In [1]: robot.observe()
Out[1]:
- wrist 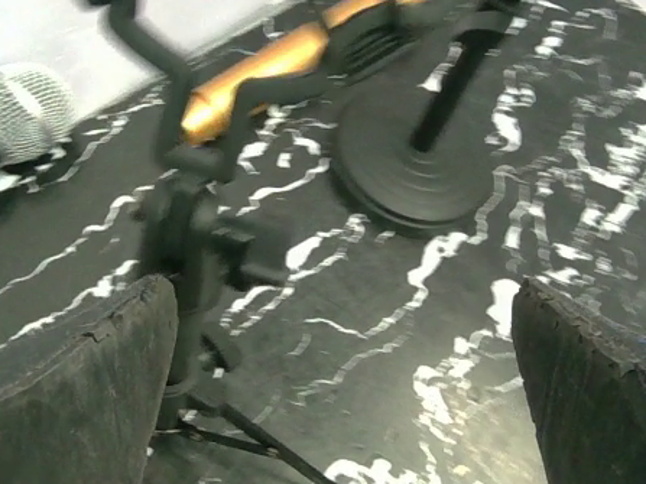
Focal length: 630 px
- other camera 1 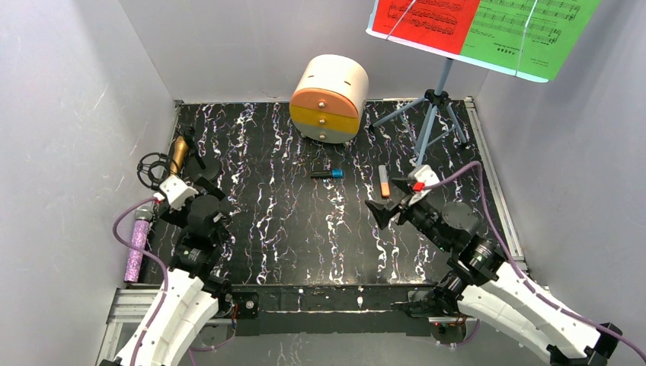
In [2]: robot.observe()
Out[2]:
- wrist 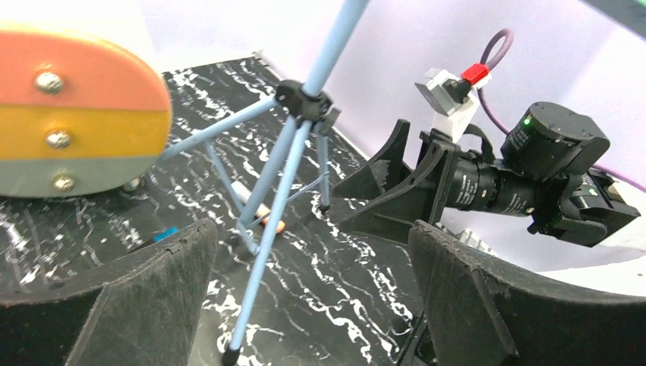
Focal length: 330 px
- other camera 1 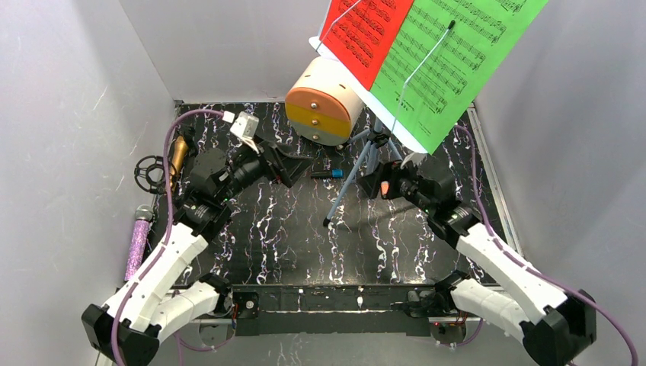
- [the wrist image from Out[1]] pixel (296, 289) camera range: 0.351 metres.
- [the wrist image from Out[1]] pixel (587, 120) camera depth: 0.465 metres.
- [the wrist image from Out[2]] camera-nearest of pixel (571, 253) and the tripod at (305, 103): The tripod at (305, 103).
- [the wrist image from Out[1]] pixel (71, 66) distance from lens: 0.371 metres.
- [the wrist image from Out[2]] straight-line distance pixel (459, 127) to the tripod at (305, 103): 0.148 metres.
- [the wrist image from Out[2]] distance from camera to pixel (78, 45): 0.300 metres.
